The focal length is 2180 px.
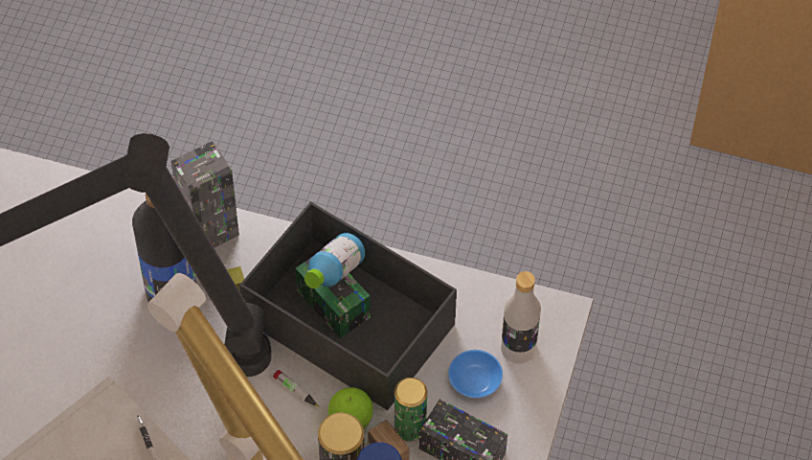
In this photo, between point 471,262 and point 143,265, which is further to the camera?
point 471,262

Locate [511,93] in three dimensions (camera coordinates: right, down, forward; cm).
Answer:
(23.6, -30.4, 486.4)

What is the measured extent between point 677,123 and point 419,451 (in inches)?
58.61

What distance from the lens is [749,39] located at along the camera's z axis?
4.426 meters

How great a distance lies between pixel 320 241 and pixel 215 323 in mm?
234

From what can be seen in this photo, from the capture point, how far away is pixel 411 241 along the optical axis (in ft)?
15.299

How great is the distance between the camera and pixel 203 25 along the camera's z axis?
4957 millimetres

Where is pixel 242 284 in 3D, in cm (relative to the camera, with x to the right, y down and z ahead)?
(-27.0, 9.0, 361.6)

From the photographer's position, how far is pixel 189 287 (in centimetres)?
321.5

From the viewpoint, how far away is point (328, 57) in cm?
491.3

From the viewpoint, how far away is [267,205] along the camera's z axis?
4.708 metres

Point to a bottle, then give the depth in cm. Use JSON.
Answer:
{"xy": [334, 261], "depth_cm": 359.2}

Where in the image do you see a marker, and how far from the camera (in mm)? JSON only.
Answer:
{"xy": [294, 387], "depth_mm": 3633}

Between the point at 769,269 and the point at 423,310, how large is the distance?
1171 mm

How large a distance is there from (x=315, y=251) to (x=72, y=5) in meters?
1.451

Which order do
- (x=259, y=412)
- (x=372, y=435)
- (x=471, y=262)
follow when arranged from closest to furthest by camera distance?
(x=259, y=412) < (x=372, y=435) < (x=471, y=262)

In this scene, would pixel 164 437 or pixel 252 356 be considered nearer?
pixel 164 437

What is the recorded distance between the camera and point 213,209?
3.690 m

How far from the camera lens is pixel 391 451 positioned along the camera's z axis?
344.9 cm
